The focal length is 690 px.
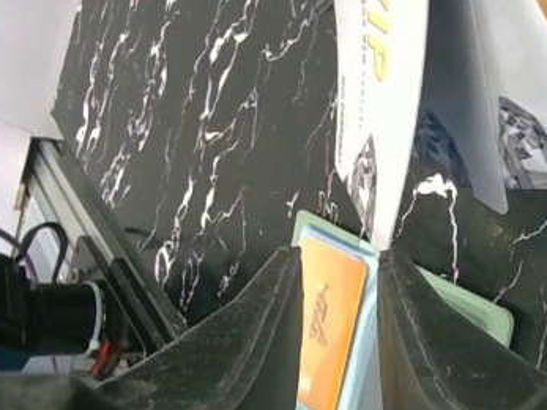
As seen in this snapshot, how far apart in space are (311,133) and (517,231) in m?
0.158

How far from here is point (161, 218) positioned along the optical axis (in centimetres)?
56.0

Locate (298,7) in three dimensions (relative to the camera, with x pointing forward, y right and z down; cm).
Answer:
(42.6, 1.6, -12.5)

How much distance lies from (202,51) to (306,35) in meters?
0.136

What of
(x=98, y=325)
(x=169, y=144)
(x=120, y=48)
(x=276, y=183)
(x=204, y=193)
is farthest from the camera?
(x=120, y=48)

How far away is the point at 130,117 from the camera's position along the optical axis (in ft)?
2.089

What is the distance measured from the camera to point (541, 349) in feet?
0.865

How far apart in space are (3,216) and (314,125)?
1.986ft

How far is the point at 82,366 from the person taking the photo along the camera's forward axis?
62.4cm

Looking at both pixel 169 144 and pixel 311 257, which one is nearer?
pixel 311 257

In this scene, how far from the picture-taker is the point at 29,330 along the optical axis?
571 mm

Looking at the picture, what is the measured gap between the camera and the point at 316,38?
408mm

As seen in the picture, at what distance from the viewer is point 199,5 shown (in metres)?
0.541

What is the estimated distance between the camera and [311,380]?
366 mm

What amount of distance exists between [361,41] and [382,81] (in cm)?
1.2

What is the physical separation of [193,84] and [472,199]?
297 mm

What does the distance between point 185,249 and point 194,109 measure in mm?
107

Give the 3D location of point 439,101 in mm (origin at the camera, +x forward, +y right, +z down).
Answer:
(153, 38, -24)

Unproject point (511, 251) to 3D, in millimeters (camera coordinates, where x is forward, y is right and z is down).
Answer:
(278, 100, 19)

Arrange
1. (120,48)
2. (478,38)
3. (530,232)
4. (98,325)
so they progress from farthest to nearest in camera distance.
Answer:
(120,48) → (98,325) → (530,232) → (478,38)

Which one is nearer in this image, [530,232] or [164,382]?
[164,382]

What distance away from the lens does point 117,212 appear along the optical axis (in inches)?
25.09

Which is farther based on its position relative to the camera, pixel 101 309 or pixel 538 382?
pixel 101 309
